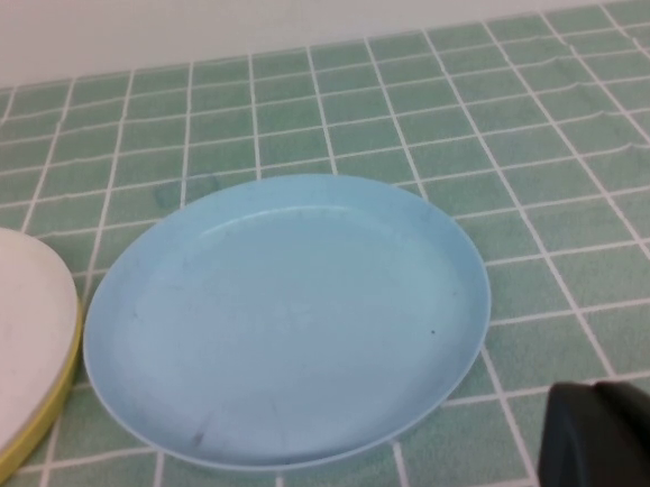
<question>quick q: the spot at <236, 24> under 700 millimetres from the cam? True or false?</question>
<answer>true</answer>
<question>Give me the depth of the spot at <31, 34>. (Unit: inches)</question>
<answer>19.7 inches from the camera.</answer>
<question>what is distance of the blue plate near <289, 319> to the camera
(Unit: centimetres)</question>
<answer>Roughly 33.3 centimetres.</answer>
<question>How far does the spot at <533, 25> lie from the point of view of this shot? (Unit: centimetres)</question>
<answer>53.2 centimetres from the camera.</answer>
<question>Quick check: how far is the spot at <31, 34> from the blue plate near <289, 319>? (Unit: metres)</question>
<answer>Looks like 0.322 metres.</answer>
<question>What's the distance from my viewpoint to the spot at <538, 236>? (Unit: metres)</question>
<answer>Estimated at 0.364 metres.</answer>
